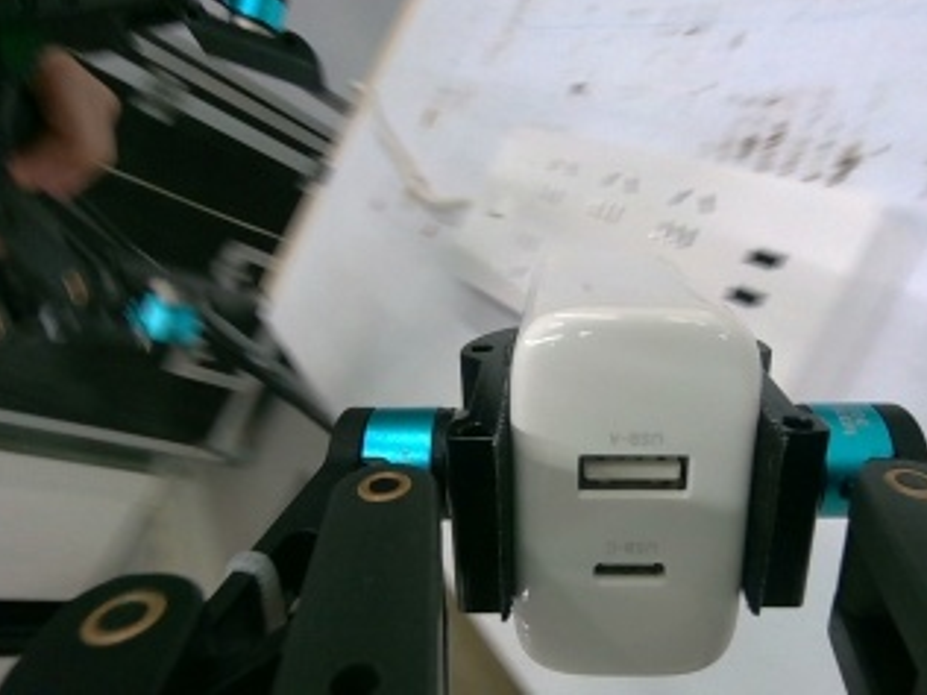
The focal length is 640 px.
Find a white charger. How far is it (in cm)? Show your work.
Location: (635, 385)
Opposite edges: (517, 463), (749, 463)
Size in the image = 749 - 517 = 232 px
Actual size ≈ 3.0 cm
Depth = focal length · actual size / size in the image = 640 · 3.0 / 232 = 8.3 cm
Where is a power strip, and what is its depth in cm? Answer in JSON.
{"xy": [796, 250], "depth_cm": 20.2}
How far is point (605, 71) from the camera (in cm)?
35.2
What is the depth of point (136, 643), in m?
0.051
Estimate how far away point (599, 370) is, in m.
0.079
